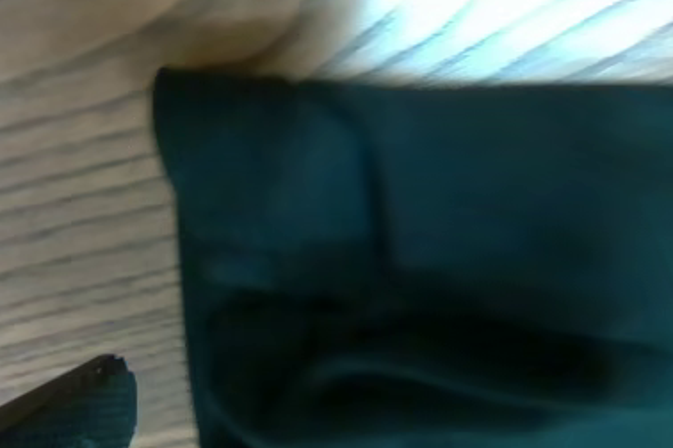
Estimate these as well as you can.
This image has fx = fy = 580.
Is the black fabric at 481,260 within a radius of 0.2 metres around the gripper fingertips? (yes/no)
yes
